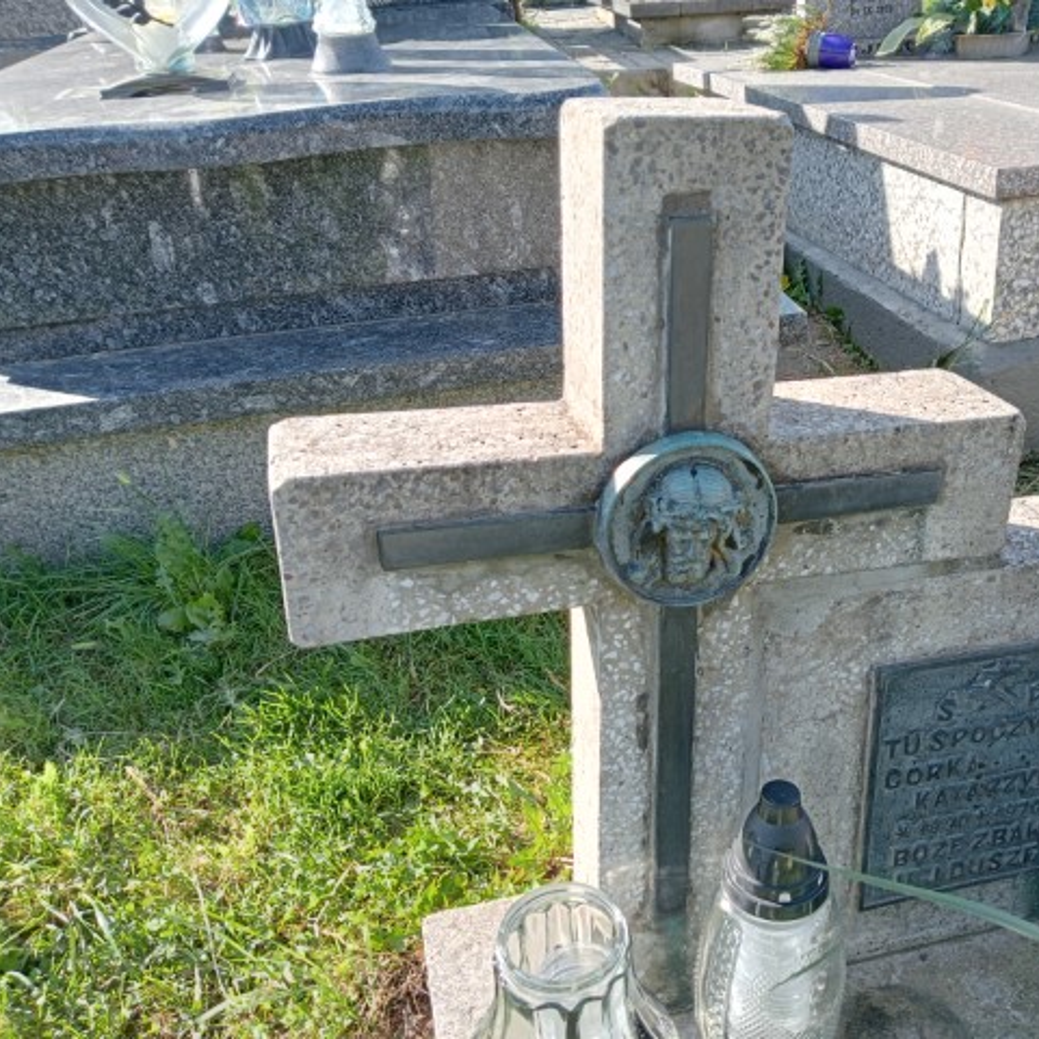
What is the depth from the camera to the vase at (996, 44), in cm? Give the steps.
Opposite edges: (954, 47), (1029, 44)
Real span across the view ≈ 21.3 cm
Span in pixels = √((1029 − 954)² + (47 − 44)²) = 75 px
Focal length ≈ 1120 px
Depth = focal length × real span / span in pixels = 1120 × 21.3 / 75 = 318.1 cm
